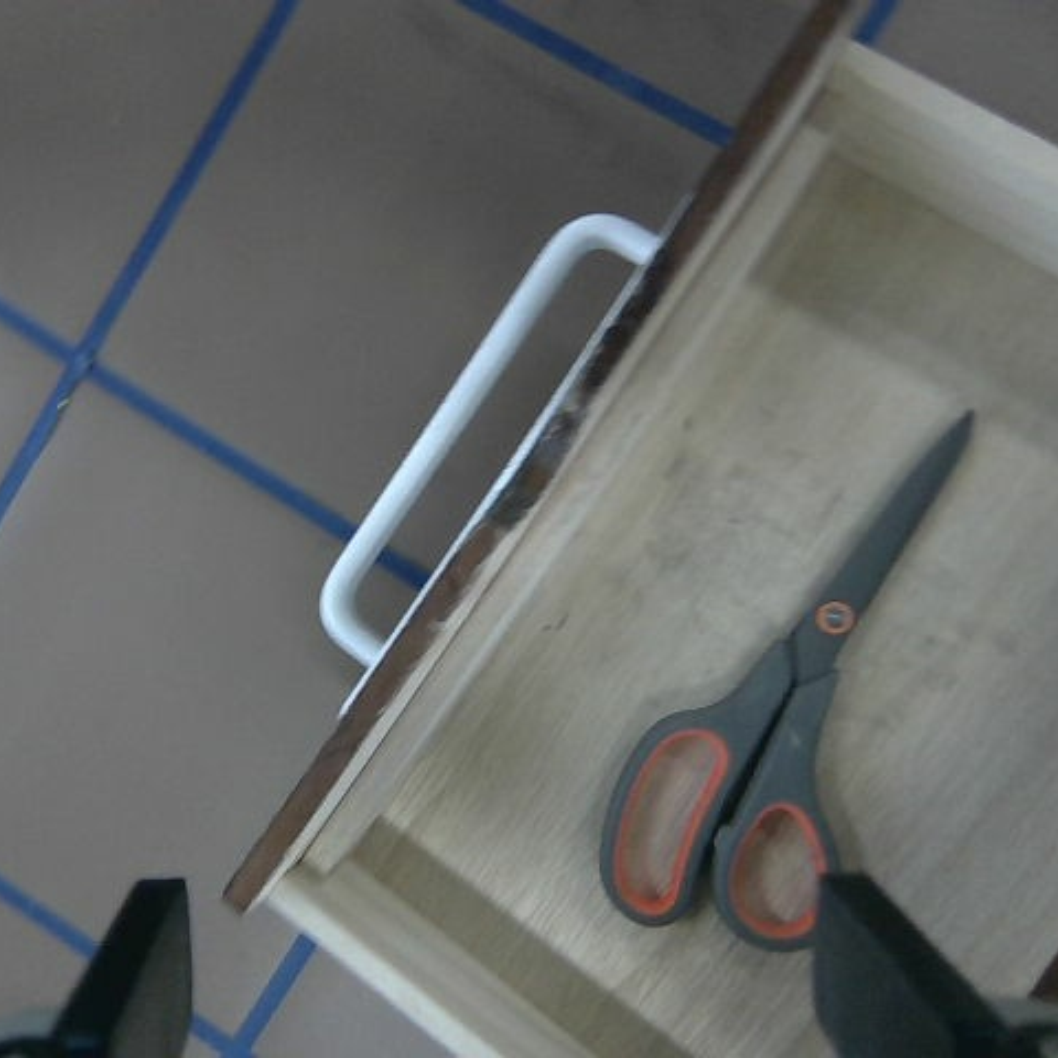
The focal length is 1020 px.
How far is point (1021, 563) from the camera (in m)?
0.331
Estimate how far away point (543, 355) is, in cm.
47.1
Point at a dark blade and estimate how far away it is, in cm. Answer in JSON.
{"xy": [818, 638], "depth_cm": 33.7}
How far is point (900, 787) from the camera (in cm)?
33.5
